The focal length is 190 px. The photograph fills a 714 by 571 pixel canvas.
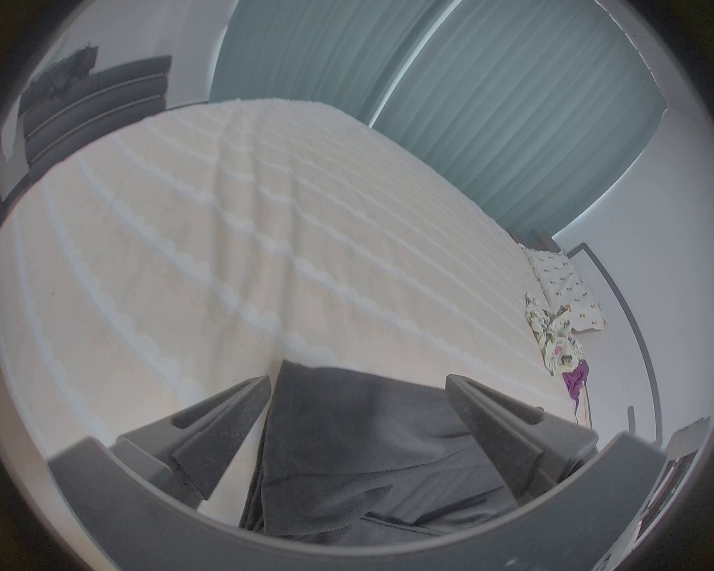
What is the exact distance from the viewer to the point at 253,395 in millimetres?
78

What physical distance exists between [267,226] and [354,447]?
232 millimetres

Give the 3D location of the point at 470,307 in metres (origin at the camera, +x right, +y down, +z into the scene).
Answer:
(0.211, 0.041, 0.323)

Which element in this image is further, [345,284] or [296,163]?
[296,163]

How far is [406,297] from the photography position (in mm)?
253

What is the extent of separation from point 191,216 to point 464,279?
459 millimetres

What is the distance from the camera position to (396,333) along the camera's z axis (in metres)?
0.21

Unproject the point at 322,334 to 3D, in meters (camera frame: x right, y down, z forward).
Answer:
(-0.030, 0.045, 0.171)

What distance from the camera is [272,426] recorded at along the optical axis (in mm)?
109

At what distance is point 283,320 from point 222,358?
0.06 m

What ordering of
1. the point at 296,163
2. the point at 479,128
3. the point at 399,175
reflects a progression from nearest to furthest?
the point at 296,163 → the point at 399,175 → the point at 479,128

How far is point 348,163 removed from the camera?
0.42 m

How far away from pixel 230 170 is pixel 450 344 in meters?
0.40

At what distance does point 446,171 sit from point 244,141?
1437 millimetres

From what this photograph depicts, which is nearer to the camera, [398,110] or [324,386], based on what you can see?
[324,386]

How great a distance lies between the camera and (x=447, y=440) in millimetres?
156

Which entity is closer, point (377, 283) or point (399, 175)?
point (377, 283)

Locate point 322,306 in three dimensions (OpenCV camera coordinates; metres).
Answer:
(-0.033, 0.021, 0.188)

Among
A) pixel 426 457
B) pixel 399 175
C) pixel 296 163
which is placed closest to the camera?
pixel 426 457

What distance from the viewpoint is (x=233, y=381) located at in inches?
4.62

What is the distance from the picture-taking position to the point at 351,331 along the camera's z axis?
188mm

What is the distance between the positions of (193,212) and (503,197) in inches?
72.50

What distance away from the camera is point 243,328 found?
141mm
